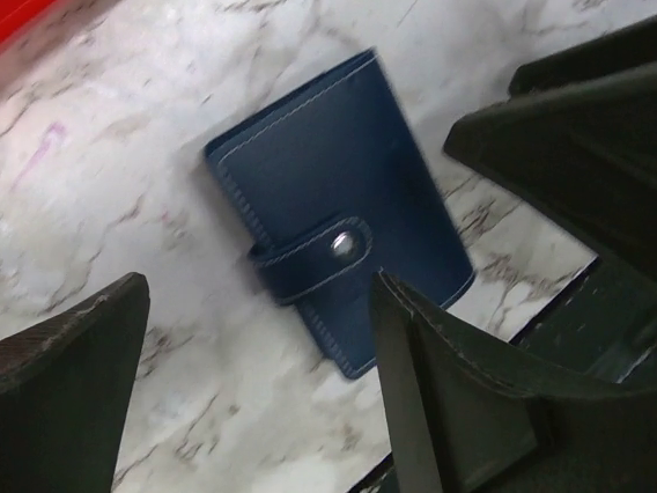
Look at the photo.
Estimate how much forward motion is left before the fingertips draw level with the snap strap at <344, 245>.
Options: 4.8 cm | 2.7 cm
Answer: 2.7 cm
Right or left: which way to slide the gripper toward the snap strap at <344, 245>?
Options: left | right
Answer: right
